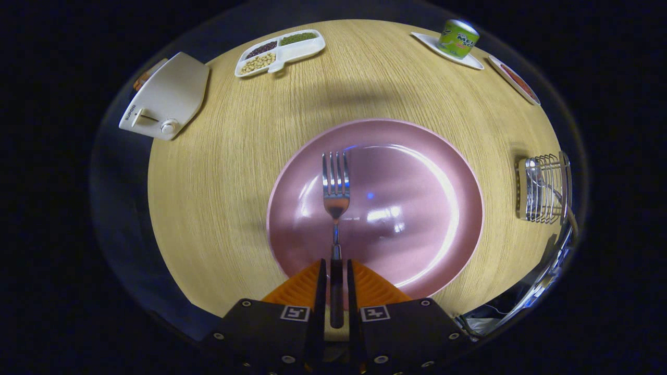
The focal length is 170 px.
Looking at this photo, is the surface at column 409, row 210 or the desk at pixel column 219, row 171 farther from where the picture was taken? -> the desk at pixel column 219, row 171
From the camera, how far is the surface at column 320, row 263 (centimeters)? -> about 13.6 centimeters
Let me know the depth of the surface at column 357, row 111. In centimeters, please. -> about 17.3 centimeters
